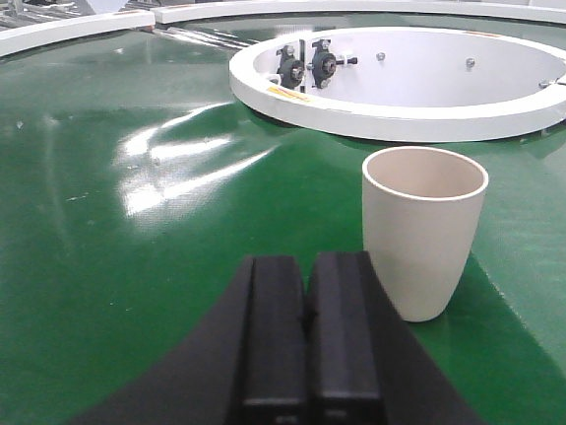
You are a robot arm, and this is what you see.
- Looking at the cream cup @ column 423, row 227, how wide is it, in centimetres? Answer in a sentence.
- The cream cup @ column 423, row 227 has a width of 6.9 cm.
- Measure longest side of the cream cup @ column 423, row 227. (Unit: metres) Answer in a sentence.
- The estimated length of the cream cup @ column 423, row 227 is 0.117 m.
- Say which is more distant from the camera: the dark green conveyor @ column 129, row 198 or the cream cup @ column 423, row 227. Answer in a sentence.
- Between the dark green conveyor @ column 129, row 198 and the cream cup @ column 423, row 227, the more distant from the lens is the dark green conveyor.
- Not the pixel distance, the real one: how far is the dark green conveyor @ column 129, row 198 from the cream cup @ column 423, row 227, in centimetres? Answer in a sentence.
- The real-world distance between the dark green conveyor @ column 129, row 198 and the cream cup @ column 423, row 227 is approximately 30.5 cm.
